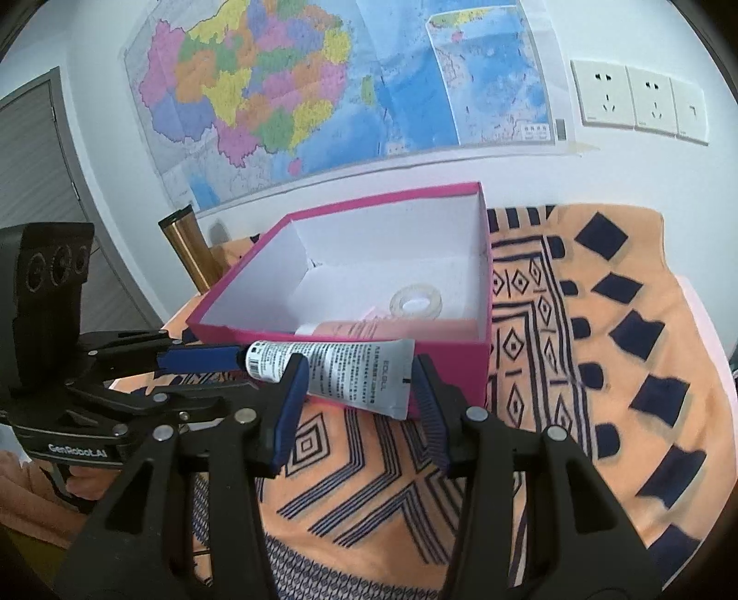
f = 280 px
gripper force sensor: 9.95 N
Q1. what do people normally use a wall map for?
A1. It's used for looking up where places are.

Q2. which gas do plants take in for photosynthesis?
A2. carbon dioxide

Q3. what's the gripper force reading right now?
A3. The gripper force sensor reads 9.95 N.

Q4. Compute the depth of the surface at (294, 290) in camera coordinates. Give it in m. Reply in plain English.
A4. I'd say 0.440 meters.

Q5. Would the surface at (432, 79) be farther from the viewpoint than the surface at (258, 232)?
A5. No

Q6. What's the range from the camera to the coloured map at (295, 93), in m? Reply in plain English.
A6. It's roughly 0.360 meters from the lens.

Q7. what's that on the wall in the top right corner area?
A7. It's a row of white electrical wall sockets.

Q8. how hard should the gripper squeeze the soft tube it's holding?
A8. gently, so nothing squirts out

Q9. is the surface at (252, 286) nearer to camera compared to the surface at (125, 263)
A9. Yes

